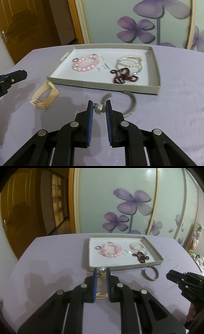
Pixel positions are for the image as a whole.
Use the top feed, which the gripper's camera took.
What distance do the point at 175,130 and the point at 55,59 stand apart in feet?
1.49

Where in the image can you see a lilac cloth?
(194, 103)

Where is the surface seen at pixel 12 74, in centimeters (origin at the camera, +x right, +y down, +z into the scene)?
(-15.7, -1.1, 13.7)

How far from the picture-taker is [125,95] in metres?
0.23

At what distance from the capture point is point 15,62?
1.03 metres

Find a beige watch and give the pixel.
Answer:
[45,96]

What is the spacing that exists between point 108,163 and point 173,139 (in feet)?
0.39

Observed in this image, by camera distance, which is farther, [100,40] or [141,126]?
[100,40]

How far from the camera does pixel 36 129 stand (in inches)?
7.35

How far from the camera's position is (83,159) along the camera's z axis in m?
0.14

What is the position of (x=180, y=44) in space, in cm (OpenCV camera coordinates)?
(59.2, -27.8, 60.6)

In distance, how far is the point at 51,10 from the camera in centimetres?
141.2

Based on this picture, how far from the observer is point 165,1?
1.430 feet

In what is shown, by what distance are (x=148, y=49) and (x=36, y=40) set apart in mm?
1580

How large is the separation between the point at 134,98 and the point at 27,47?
5.065ft

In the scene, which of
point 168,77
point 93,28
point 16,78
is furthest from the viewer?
point 93,28

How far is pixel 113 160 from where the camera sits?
0.14 m

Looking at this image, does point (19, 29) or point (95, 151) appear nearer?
point (95, 151)

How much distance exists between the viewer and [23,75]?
164 millimetres

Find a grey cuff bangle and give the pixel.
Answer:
(133, 101)

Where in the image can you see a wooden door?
[18,9]
